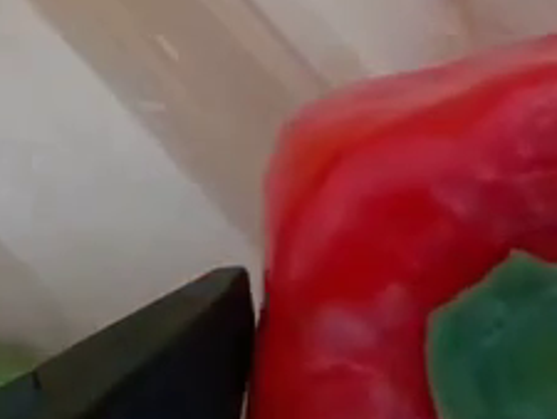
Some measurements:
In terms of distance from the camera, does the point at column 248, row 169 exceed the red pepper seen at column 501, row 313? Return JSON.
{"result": true}
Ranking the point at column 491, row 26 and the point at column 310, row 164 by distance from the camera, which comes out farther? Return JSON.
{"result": "point at column 491, row 26"}
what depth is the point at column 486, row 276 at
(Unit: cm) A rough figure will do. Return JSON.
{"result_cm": 9}
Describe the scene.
A shiny red object with a green patch, looking like a pepper, fills the right side of the view. A dark, angular piece, probably a gripper finger, is beside it at the bottom left. Behind them is a pale white and beige background, with a bit of green at the lower left edge.
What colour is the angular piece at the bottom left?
Black or very dark
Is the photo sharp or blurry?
Blurry
